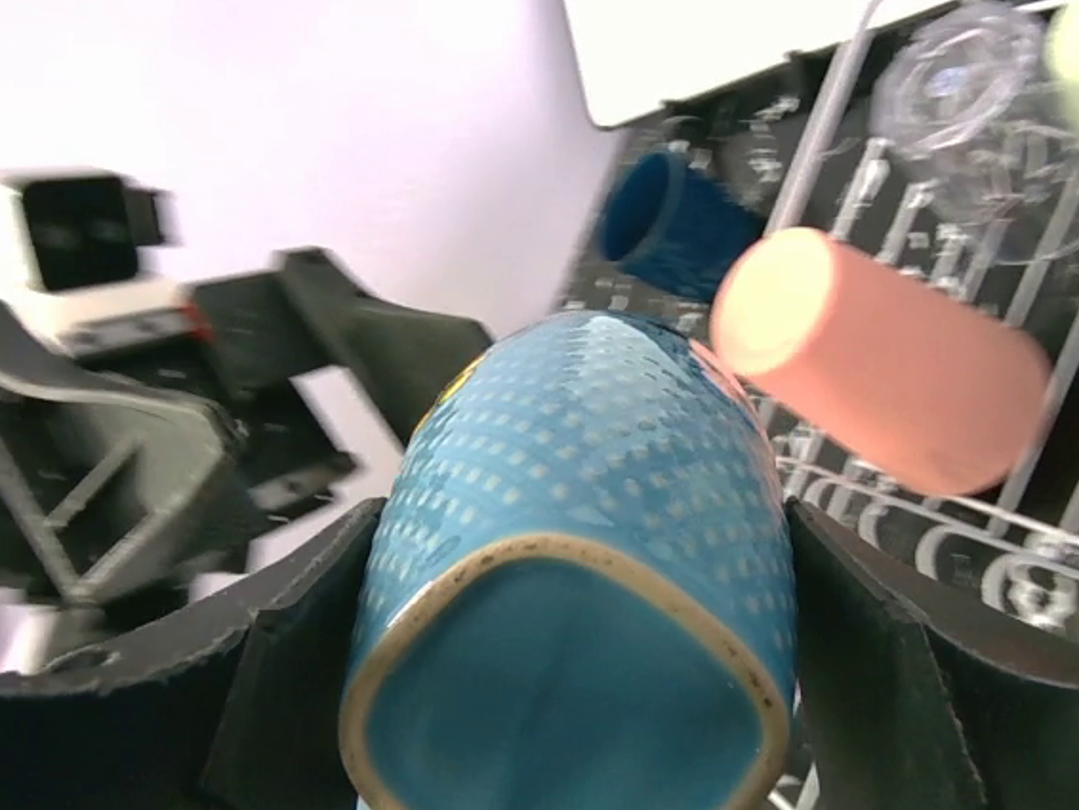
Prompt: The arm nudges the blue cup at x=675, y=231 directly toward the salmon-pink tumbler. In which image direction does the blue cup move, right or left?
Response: Right

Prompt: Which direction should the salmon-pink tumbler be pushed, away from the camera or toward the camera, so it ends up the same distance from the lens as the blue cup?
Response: Away from the camera

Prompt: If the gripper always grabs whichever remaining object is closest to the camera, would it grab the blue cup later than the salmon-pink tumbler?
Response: Yes

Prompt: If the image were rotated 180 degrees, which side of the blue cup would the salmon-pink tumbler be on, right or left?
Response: Left

